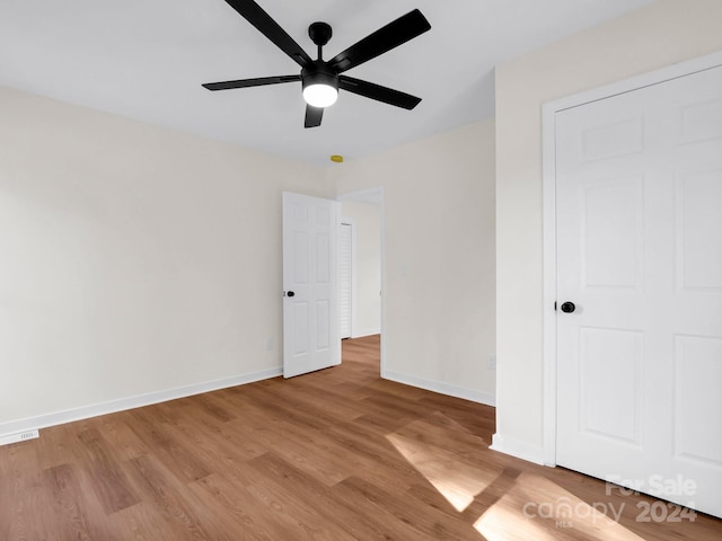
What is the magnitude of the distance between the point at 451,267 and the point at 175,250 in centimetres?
269

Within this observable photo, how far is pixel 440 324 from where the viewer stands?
12.2 feet

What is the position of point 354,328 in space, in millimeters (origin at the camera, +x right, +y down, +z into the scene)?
(-115, 1073, 6797)

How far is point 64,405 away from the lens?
9.67 ft

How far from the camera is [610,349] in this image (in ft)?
6.72

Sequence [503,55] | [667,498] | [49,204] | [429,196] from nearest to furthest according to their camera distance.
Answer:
1. [667,498]
2. [503,55]
3. [49,204]
4. [429,196]

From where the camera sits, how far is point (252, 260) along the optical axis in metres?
4.10

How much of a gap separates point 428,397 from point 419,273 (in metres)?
1.25

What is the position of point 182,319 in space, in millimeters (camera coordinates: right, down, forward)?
(-1744, 479, 3592)

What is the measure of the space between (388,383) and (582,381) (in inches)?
85.5

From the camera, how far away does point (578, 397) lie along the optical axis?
2.15 metres

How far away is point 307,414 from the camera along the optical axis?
10.2ft

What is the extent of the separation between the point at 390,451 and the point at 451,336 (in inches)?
57.7

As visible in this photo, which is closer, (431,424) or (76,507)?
(76,507)

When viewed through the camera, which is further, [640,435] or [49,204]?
[49,204]

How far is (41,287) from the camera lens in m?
2.86

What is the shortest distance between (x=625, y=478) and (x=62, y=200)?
169 inches

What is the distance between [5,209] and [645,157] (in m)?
4.20

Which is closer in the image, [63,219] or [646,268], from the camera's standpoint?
[646,268]

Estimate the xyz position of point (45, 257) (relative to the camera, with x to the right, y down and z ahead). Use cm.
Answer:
(-246, -10, 288)

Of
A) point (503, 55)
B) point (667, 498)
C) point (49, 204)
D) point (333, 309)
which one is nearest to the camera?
point (667, 498)

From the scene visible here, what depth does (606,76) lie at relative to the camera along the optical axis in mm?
2061

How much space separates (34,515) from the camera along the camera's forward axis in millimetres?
1852
